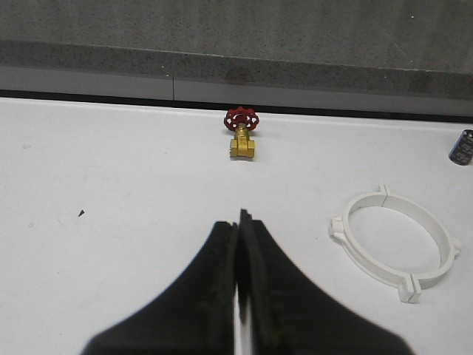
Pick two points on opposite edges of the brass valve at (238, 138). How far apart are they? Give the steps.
Actual span ≈ 7.3 cm
Edge pixels: (236, 156), (243, 108)
Span in pixels = √((243 − 236)² + (156 − 108)²) = 49 px
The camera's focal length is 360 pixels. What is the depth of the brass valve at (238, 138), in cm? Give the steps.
Distance = focal length × actual span ÷ span in pixels = 360 × 7.3 ÷ 49 = 53.6 cm
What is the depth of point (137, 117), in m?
0.563
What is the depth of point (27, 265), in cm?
36.2
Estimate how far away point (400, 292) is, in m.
0.369
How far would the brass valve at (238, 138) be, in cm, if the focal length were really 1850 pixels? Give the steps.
Distance = focal length × actual span ÷ span in pixels = 1850 × 7.3 ÷ 49 = 275.6 cm
